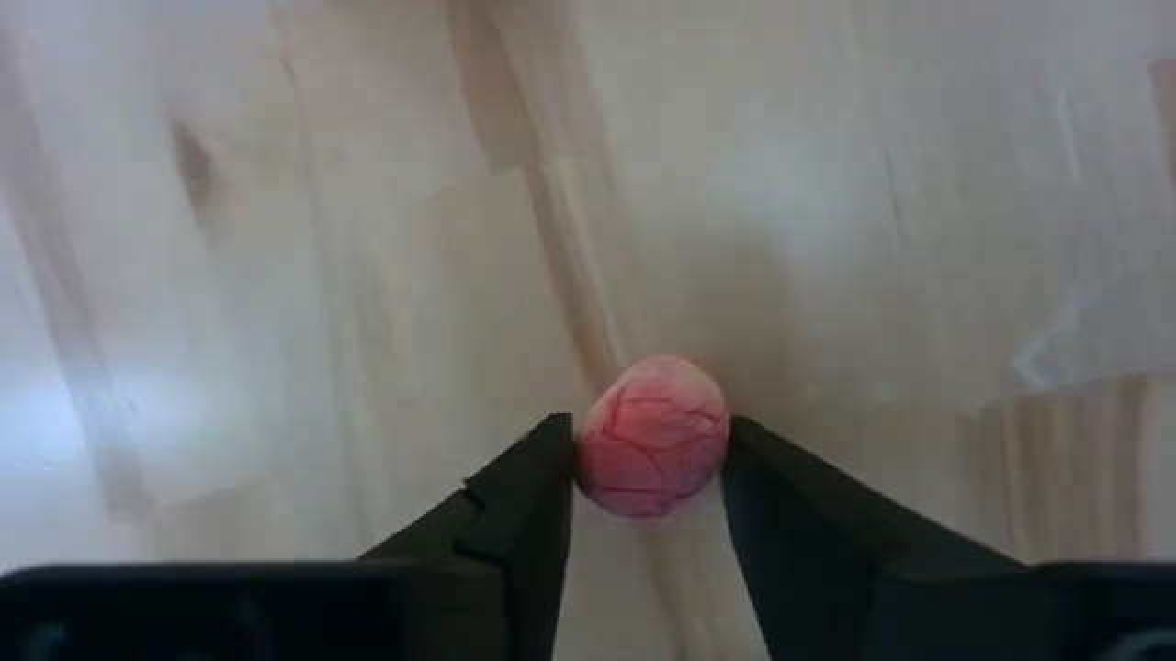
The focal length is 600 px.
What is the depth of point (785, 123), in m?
0.11
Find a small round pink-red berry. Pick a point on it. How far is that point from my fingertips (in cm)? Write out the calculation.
Where the fingertips would meet: pixel (648, 439), depth ≈ 11.0 cm
Small round pink-red berry: pixel (653, 436), depth ≈ 9.6 cm
Ahead = object depth - fingertip depth = 9.6 - 11.0 = -1.4 cm
Right of the fingertips ≈ 0.0 cm
Down from the fingertips ≈ -0.3 cm
Total distance = √(ahead² + right² + down²) = √((-1.4)² + 0.0² + (-0.3)²) = 1.4 cm
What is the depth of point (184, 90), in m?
0.12
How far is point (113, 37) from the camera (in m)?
0.13
